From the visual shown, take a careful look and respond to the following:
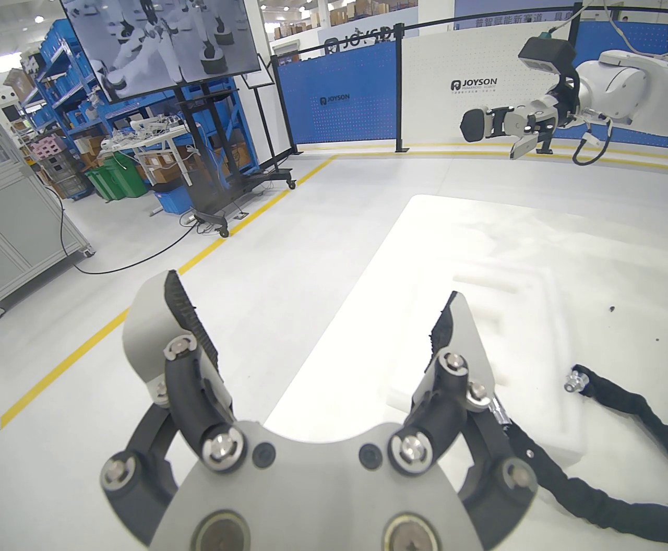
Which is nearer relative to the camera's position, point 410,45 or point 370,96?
point 410,45

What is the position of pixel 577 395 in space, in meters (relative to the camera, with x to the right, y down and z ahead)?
(0.288, 0.129, 0.255)

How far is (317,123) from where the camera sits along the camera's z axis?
3.17 m

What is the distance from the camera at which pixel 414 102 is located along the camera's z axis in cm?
253.8

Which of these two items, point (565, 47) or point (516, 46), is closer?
point (565, 47)

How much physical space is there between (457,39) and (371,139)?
119.2 centimetres

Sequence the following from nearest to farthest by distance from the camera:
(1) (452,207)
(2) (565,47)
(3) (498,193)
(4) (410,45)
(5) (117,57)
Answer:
(2) (565,47) → (1) (452,207) → (5) (117,57) → (3) (498,193) → (4) (410,45)

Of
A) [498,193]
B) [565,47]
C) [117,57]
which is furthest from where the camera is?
[498,193]

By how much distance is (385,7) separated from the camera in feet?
7.97

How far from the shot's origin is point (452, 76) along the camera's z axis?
2.24 m

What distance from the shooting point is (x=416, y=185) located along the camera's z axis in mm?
2164

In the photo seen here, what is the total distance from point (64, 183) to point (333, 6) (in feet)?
16.10

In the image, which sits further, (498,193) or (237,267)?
(498,193)

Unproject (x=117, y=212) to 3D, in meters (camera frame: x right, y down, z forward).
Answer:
(-2.612, -0.872, 3.108)

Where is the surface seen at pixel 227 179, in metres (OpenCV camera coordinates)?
(-0.997, -1.087, 2.678)

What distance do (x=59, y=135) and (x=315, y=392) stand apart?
238.55 inches

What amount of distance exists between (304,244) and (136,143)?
1627 millimetres

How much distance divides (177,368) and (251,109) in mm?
3431

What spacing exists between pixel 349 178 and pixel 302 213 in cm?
76.5

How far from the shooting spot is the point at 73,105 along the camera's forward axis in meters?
3.29

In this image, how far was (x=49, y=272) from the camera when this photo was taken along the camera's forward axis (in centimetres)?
219.5

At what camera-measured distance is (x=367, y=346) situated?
38.1 cm

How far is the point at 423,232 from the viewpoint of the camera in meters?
0.59
